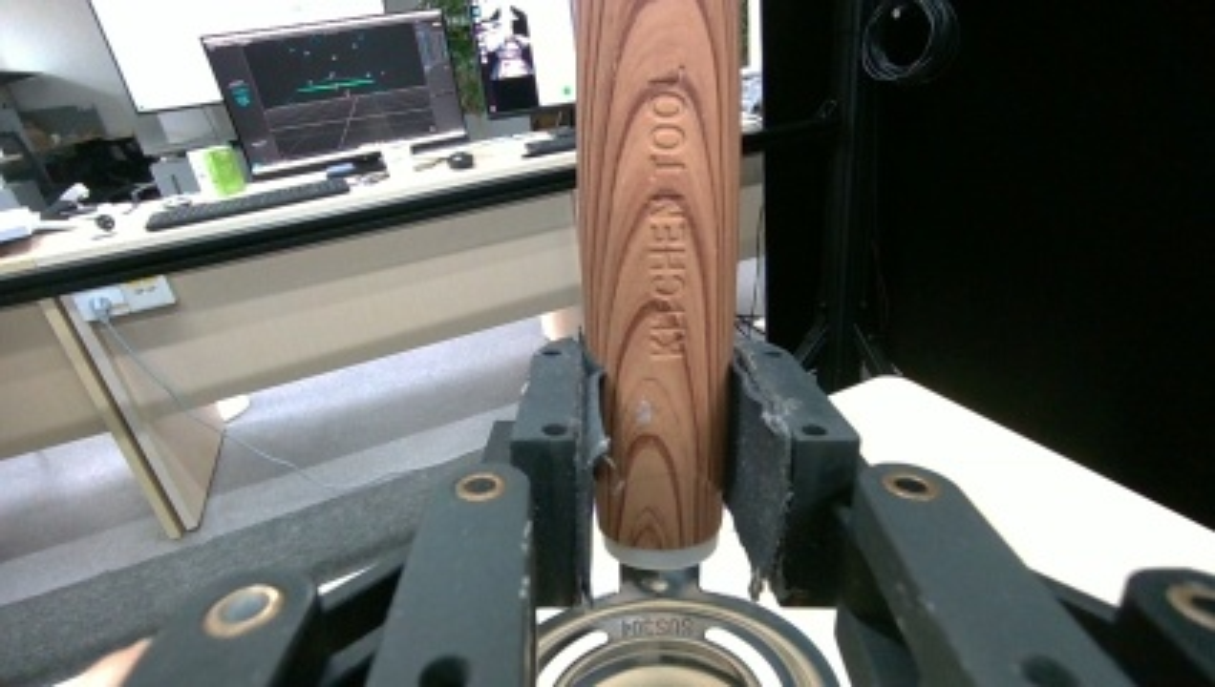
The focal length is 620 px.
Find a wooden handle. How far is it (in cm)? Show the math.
Pixel: (660, 270)
Edges: (584, 285), (735, 283)
Apparent size = √((735 − 584)² + (285 − 283)²) = 151 px
Real size ≈ 2.4 cm
Distance = focal length × real size ÷ apparent size = 620 × 2.4 ÷ 151 = 9.9 cm
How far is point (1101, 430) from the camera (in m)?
1.058
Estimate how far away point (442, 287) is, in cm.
188.5
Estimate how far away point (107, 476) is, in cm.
217.2
